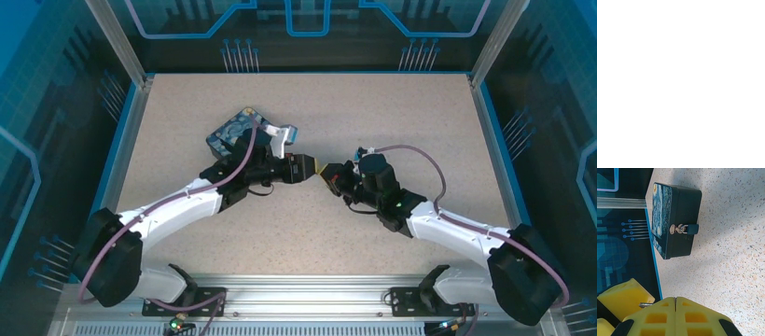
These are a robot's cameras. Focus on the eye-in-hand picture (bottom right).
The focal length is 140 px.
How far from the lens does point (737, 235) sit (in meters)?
0.23

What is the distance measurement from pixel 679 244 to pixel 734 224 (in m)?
0.14

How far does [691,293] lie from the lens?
39.3 centimetres

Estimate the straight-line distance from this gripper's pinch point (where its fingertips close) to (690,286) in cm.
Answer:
31.3

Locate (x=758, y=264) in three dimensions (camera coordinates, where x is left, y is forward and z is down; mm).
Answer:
(-114, 205, 18)

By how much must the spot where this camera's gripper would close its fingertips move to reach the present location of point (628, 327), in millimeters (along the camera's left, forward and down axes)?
(19, -36, -3)

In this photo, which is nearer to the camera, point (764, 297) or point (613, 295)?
point (613, 295)

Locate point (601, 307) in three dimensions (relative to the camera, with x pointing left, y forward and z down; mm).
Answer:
(83, 137, 58)

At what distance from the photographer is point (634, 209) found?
800 millimetres

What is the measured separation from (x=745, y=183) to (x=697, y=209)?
0.401 feet

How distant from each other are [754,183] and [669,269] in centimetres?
40.5

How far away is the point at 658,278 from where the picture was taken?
0.72 meters

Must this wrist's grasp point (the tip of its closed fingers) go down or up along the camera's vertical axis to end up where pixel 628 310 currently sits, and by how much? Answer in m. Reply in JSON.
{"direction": "down", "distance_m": 0.019}

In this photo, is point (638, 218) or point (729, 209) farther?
point (638, 218)

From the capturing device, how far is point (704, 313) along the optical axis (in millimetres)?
70

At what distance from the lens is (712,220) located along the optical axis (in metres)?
0.29

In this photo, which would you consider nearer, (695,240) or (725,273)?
(725,273)

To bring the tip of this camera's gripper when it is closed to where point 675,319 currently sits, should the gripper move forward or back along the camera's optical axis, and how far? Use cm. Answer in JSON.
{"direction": "back", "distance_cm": 2.9}

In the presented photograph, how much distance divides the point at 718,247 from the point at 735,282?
0.07 metres

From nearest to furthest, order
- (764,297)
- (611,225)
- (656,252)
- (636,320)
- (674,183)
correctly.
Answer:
(636,320)
(764,297)
(674,183)
(656,252)
(611,225)

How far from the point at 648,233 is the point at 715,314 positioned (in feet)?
2.53

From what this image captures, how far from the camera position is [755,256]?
0.21 m

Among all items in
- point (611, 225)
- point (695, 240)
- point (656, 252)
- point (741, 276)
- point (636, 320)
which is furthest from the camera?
point (611, 225)

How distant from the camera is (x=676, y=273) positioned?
0.48 meters

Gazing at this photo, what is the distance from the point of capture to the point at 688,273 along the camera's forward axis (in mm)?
398

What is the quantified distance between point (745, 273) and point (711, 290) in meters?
0.10

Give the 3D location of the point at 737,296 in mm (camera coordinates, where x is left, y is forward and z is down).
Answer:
(-100, 246, 79)
